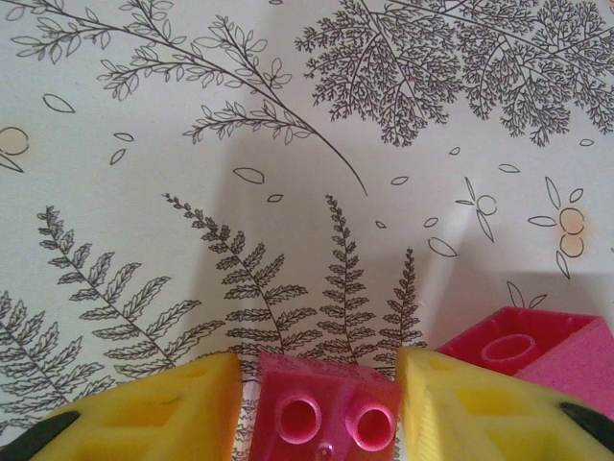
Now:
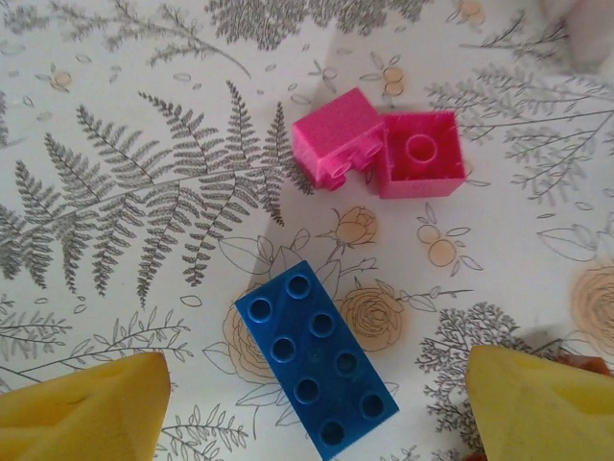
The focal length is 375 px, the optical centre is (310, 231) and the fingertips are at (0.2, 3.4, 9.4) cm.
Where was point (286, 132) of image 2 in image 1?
[416, 305]
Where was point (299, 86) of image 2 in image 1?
[441, 223]
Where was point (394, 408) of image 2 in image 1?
out of view
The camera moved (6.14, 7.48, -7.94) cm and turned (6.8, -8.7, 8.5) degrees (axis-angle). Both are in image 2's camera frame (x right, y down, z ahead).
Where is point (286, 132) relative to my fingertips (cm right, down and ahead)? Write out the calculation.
Match in image 1: (416, 305)
Lens distortion: small
Corrected for the turn = (416, 305) rotated by (-6.8, 8.7, -8.5) degrees = (499, 336)
Disparity in x = 499 − 286 = 213 px
Pixels from centre = 499 − 310 = 189 px
Depth = (focal length × move right − pixels from centre × move ahead) / disparity = (375 × 6.14 − 189 × (-7.94)) / 213 = (2302.5 − (-1500.66)) / 213 = 3803.16 / 213 = 17.9 cm
Right of the camera = (x − centre x) × depth / focal length = (286 − 310) × 17.9 / 375 = -1.1 cm
Down from the camera = (y − centre y) × depth / focal length = (132 − 231) × 17.9 / 375 = -4.7 cm
Offset = (right, down, depth) − fingertips = (-1.1, -4.7, 17.9) − (0.2, 3.4, 9.4) = (-1.3, -8.1, 8.5) cm
Between the fingers? no
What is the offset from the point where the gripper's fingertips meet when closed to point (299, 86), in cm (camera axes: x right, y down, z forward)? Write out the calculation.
Match in image 1: (441, 223)
Lens distortion: small
Corrected for the turn = (441, 223) rotated by (-6.8, 8.7, -8.5) degrees = (510, 243)
Disparity in x = 510 − 299 = 211 px
Pixels from centre = 510 − 310 = 200 px
Depth = (focal length × move right − pixels from centre × move ahead) / disparity = (375 × 6.14 − 200 × (-7.94)) / 211 = (2302.5 − (-1588)) / 211 = 3890.5 / 211 = 18.4 cm
Right of the camera = (x − centre x) × depth / focal length = (299 − 310) × 18.4 / 375 = -0.5 cm
Down from the camera = (y − centre y) × depth / focal length = (86 − 231) × 18.4 / 375 = -7.1 cm
Offset = (right, down, depth) − fingertips = (-0.5, -7.1, 18.4) − (0.2, 3.4, 9.4) = (-0.7, -10.5, 9.0) cm
Between the fingers? no
